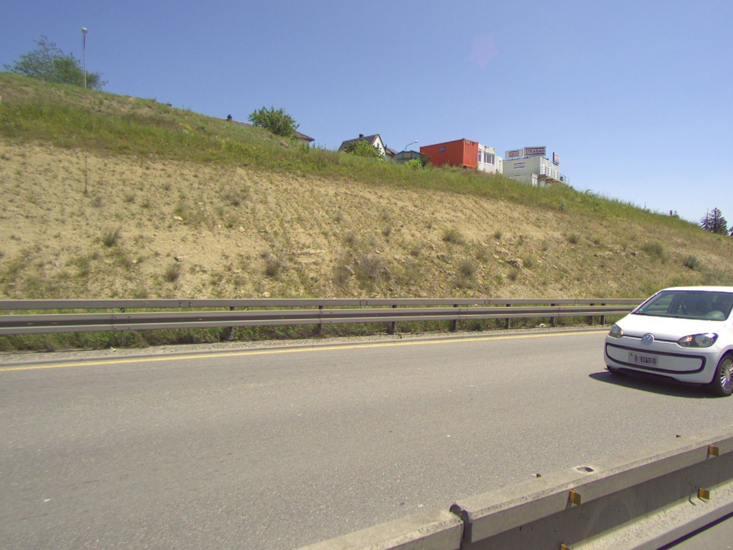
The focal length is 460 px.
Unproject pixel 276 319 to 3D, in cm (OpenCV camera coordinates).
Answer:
(-189, 91, 964)

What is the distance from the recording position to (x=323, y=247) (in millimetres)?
17330

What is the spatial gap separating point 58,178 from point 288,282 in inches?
339

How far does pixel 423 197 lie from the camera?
996 inches

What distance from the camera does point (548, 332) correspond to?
12.2 m

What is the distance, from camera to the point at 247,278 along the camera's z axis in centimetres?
1428

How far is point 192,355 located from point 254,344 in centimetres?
126

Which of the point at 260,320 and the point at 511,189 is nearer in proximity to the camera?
the point at 260,320

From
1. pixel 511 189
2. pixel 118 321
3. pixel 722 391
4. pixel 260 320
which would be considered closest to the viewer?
pixel 722 391

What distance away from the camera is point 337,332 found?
1045 cm

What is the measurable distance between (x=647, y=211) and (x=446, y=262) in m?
29.9

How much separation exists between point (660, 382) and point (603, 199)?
33683 millimetres

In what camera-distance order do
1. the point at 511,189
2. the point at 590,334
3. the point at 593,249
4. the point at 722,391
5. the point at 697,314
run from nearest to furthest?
the point at 722,391 → the point at 697,314 → the point at 590,334 → the point at 593,249 → the point at 511,189

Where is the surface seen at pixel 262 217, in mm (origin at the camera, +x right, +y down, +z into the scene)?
(-3979, -2120, 17608)

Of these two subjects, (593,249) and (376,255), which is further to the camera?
(593,249)

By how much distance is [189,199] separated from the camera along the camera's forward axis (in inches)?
673

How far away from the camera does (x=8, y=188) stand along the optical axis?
14.2 m

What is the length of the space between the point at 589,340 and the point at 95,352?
10.5 meters

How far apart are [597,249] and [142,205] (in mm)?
24740

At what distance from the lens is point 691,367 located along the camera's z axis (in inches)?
257

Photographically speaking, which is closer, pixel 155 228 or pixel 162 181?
pixel 155 228

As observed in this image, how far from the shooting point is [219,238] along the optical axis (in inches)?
612

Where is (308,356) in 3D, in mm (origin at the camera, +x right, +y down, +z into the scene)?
(-1026, 1383, 8056)
